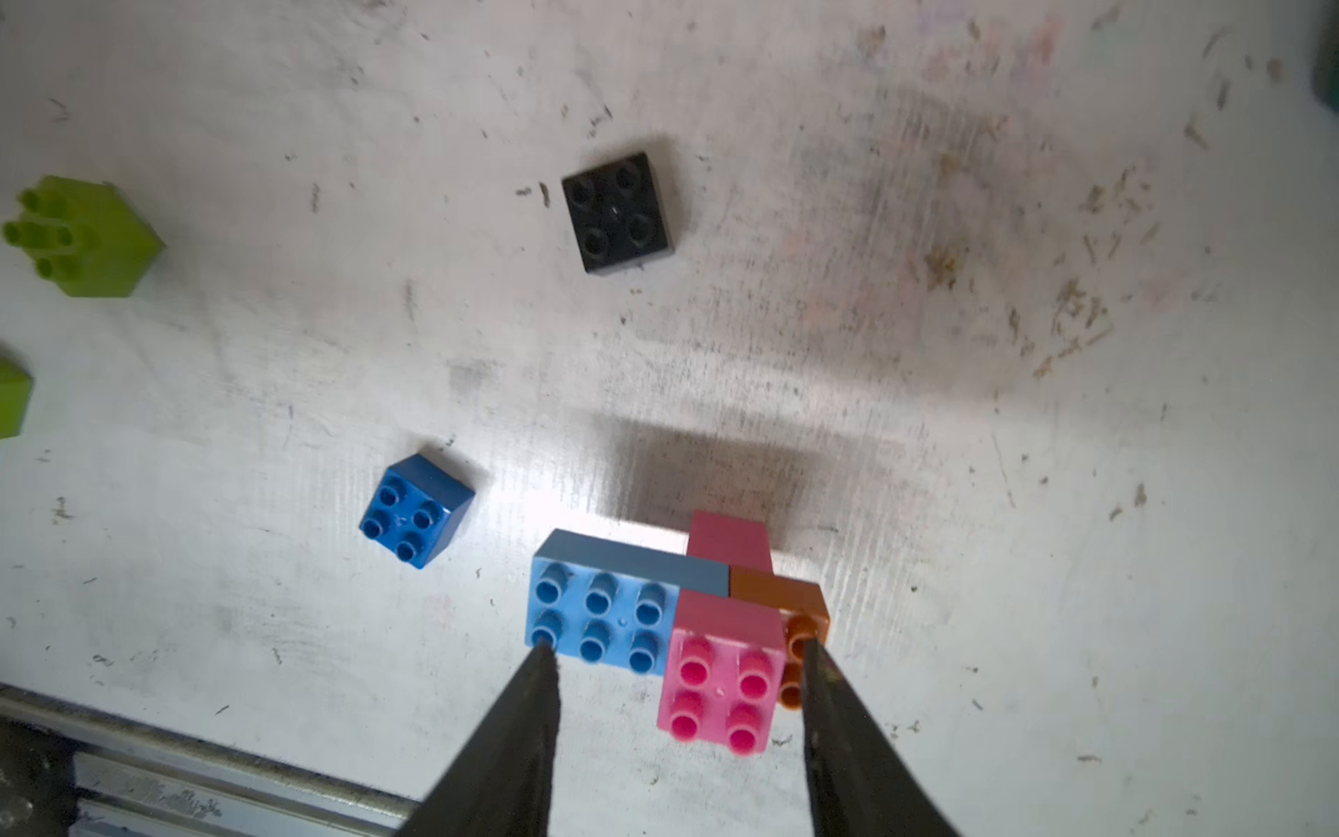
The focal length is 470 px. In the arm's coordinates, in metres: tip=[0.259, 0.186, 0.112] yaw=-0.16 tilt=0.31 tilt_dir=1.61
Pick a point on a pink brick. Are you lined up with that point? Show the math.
Pink brick: at (727, 643)
Spot straight below the gripper: (699, 491)
Error right in the image: about 0.010 m
Error up in the image: about -0.013 m
Image right, in the arm's axes = (cos(yaw), sin(yaw)) = (cos(-0.16), sin(-0.16)) = (0.987, -0.159)
Image up, in the arm's axes = (-sin(yaw), cos(yaw)) = (0.159, 0.987)
Move = error right * image right + error up * image up = 0.010 * (0.987, -0.159) + (-0.013) * (0.159, 0.987) = (0.008, -0.014) m
Goal = tip + move = (0.259, 0.186) + (0.008, -0.014) = (0.267, 0.172) m
Distance to move = sqrt(0.008^2 + (-0.014)^2) = 0.016 m
Lined up (within 0.02 m)? 0.016 < 0.02, so yes
